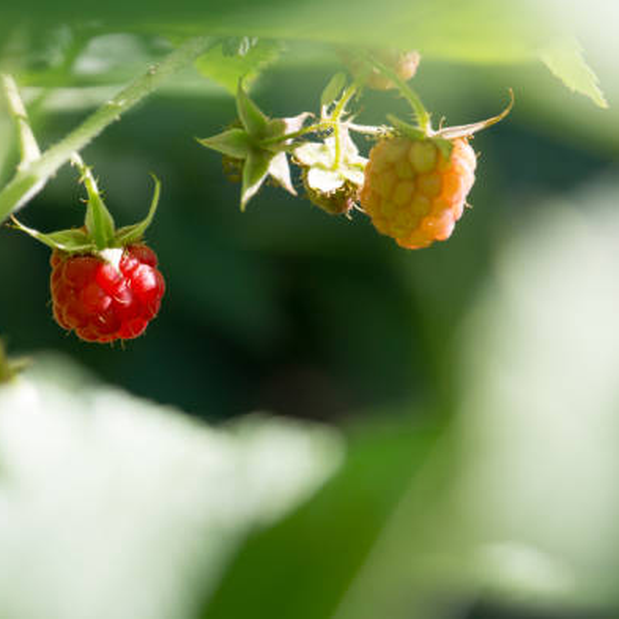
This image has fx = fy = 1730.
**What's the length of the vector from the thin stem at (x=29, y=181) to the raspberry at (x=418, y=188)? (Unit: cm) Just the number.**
5.9

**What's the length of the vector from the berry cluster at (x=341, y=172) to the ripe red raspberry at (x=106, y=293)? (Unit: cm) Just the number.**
4.0

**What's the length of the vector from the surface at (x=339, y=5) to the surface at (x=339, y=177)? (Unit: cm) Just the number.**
14.0

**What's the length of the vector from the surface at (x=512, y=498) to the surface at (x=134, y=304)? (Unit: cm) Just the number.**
13.5

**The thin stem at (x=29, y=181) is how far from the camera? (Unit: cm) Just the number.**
21.7

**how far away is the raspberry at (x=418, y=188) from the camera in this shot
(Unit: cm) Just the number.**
24.2

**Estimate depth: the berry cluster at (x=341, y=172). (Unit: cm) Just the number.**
25.9

